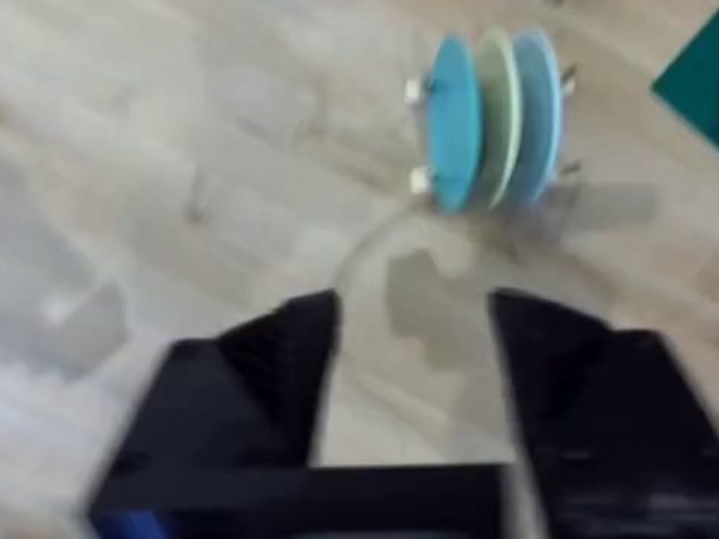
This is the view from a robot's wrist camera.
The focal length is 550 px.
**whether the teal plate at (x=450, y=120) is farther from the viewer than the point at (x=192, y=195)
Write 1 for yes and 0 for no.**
0

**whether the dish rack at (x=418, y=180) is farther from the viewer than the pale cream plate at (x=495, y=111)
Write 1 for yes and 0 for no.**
1

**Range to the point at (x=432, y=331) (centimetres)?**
Approx. 43.8 centimetres.

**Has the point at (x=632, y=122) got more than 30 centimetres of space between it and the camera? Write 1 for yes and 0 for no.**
1

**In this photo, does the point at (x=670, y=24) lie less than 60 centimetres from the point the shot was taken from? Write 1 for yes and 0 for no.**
1

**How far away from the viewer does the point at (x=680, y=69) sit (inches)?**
Approx. 15.7 inches.

